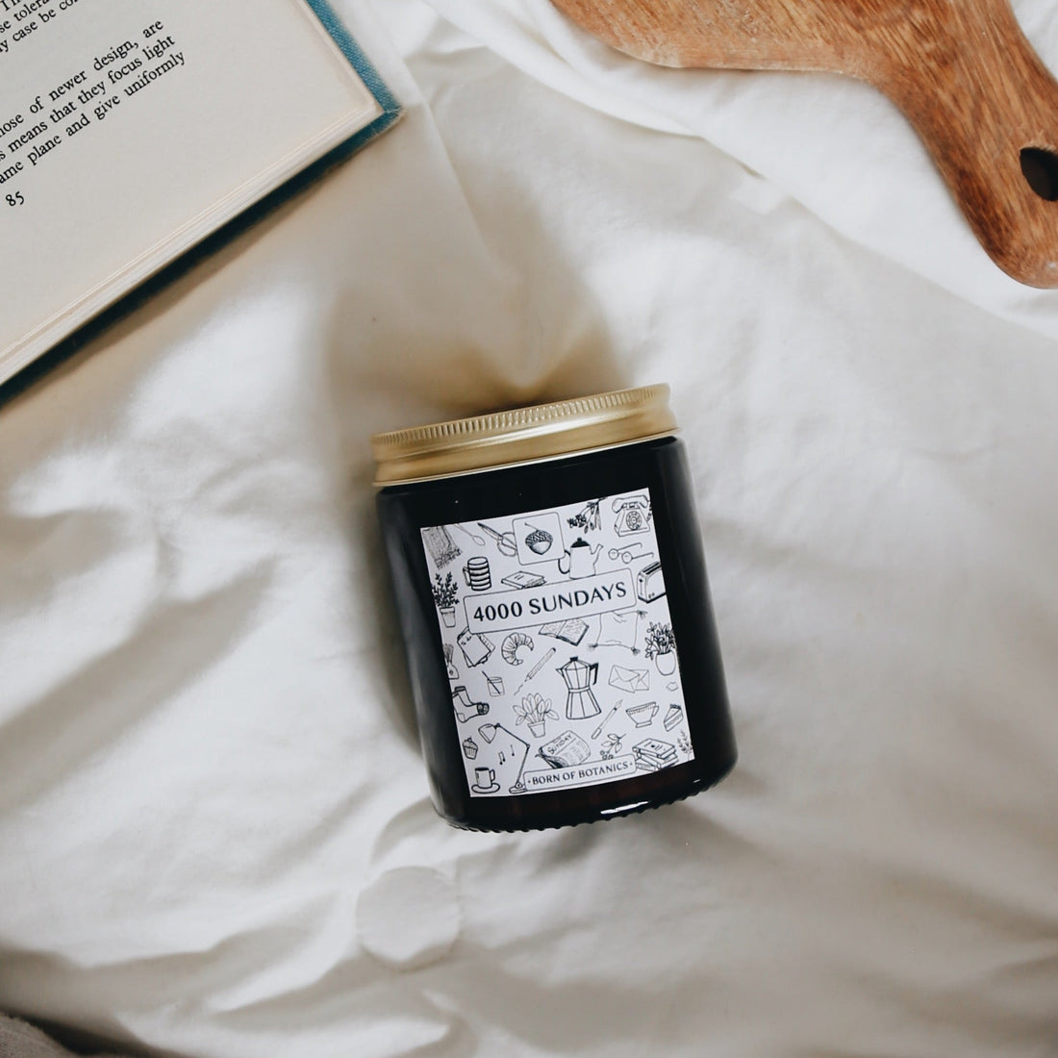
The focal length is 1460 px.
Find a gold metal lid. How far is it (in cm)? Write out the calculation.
Location: (524, 435)
Endpoints: (376, 461), (669, 410)
Size in the image = sqrt((669 - 376)^2 + (461 - 410)^2) = 297 px
True size: about 6.3 cm
Depth = focal length * true size / size in the image = 1460 * 6.3 / 297 = 31.0 cm
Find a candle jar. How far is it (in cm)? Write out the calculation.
Location: (553, 611)
Endpoints: (518, 411), (591, 820)
Size in the image = sqrt((591 - 518)^2 + (820 - 411)^2) = 415 px
True size: about 8.8 cm
Depth = focal length * true size / size in the image = 1460 * 8.8 / 415 = 31.0 cm
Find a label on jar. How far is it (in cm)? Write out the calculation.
Location: (558, 646)
Endpoints: (532, 511), (585, 784)
Size in the image = sqrt((585 - 532)^2 + (784 - 511)^2) = 278 px
True size: about 5.9 cm
Depth = focal length * true size / size in the image = 1460 * 5.9 / 278 = 31.0 cm
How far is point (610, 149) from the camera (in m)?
0.357
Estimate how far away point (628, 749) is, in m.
0.308
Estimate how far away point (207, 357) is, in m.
0.349
